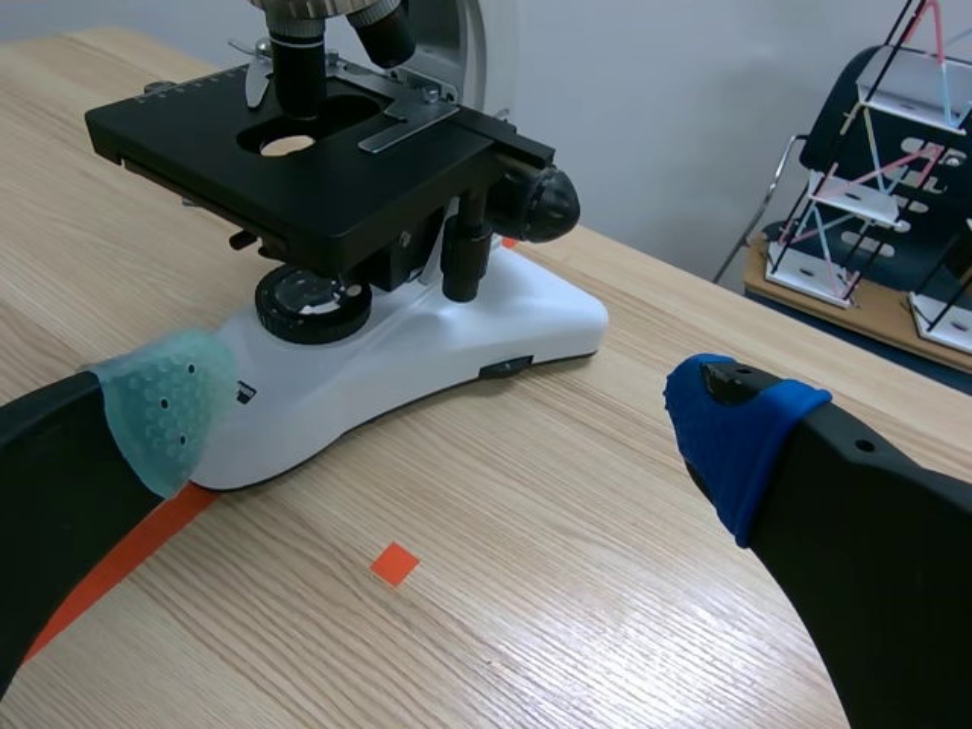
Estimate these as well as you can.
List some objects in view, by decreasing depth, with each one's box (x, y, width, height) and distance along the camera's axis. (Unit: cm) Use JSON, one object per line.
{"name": "white tiered rack", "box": [765, 0, 207, 354], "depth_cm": 89.3}
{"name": "orange square sticker", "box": [372, 542, 47, 46], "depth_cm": 32.1}
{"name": "orange tape strip", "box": [26, 484, 193, 177], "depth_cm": 31.8}
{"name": "black and white microscope", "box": [87, 0, 521, 491], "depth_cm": 25.5}

